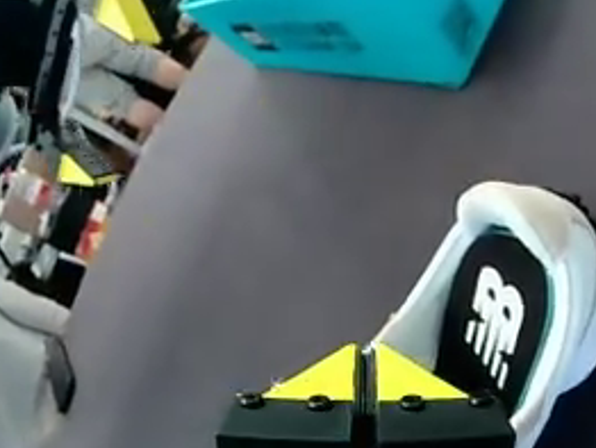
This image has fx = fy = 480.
Prompt: If you stretched a string from point (265,446) straight to point (519,278), how long would it be? Reply in plain English.
Response: Taking depth into account, point (265,446) and point (519,278) are 16.5 cm apart.

Prompt: Estimate the extra distance from the camera to point (32,260) compared with point (383,380). Reply in plain English.
Response: From the camera, point (32,260) is more distant than point (383,380) by 248.7 cm.

Prompt: Measure how far point (32,260) and point (449,135) are from each other. Reply in plain English.
Response: The segment joining point (32,260) and point (449,135) has a length of 283.0 cm.

Prompt: What's the depth of point (519,278) in this frame? Reply in plain English.
Response: In this image, the depth of point (519,278) is roughly 20.1 cm.

Prompt: Could you tell me how far apart point (383,380) and point (224,12) really are? Reply in plain English.
Response: Measured in 3D, the distance from point (383,380) to point (224,12) is 48.5 cm.

Prompt: Determine whether point (44,71) or point (265,446) is closer to the camera. Reply in plain English.
Response: The nearer to the camera, of point (44,71) and point (265,446), is point (265,446).

Prompt: Depth estimate for point (224,12), please. Reply in plain English.
Response: The estimated depth of point (224,12) from the camera is 48.8 cm.

Prompt: is point (449,135) further away than 20 cm from cam
Response: Yes.

